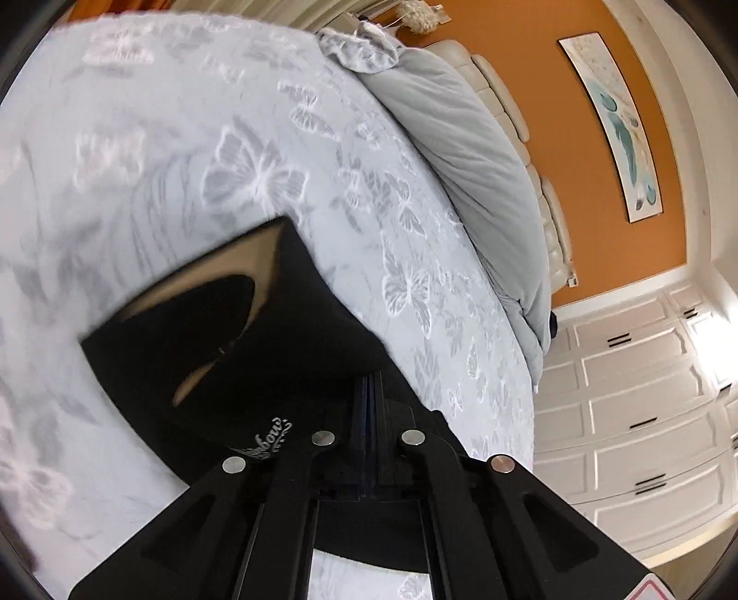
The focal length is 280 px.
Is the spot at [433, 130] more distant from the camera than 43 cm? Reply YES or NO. YES.
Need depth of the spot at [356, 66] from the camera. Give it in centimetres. The depth is 50.3 cm.
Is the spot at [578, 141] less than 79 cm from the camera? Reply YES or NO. NO.
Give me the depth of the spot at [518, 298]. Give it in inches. It's about 39.6 in away.
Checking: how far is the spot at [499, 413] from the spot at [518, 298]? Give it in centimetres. Around 51.7 cm.
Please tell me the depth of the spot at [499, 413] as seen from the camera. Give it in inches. It's 26.6 in away.
